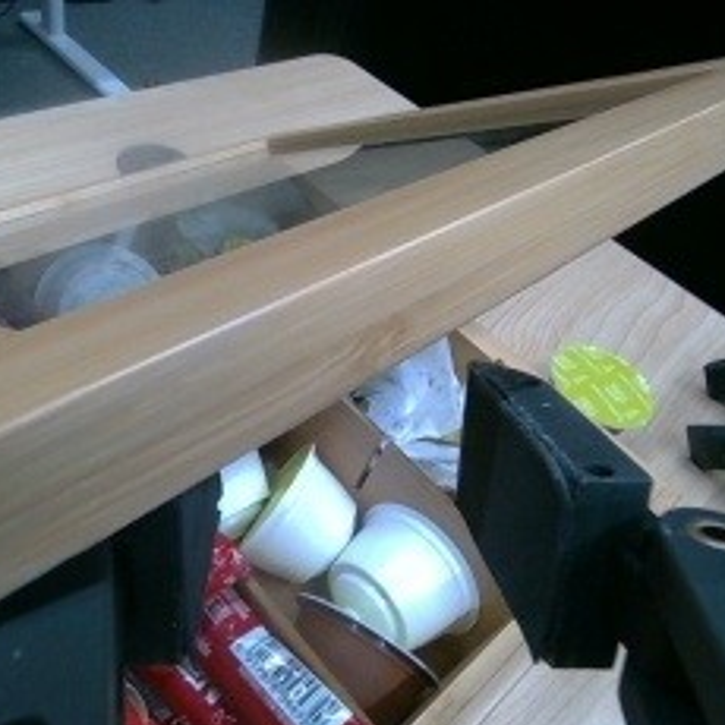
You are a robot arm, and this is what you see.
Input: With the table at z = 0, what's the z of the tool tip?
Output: The tips are 0.166 m up.
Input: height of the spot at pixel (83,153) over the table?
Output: Its height is 0.000 m.
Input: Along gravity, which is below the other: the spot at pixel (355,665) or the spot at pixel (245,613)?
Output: The spot at pixel (355,665) is lower.
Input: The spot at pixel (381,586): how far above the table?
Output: It's 0.055 m up.
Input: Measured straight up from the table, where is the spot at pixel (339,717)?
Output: It's 0.076 m up.
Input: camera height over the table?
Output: It's 0.254 m up.
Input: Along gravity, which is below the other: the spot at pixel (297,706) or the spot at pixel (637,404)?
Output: The spot at pixel (637,404) is lower.
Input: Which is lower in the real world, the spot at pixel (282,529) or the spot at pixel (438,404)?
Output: It's the spot at pixel (282,529).
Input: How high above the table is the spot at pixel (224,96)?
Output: Its height is 0.000 m.
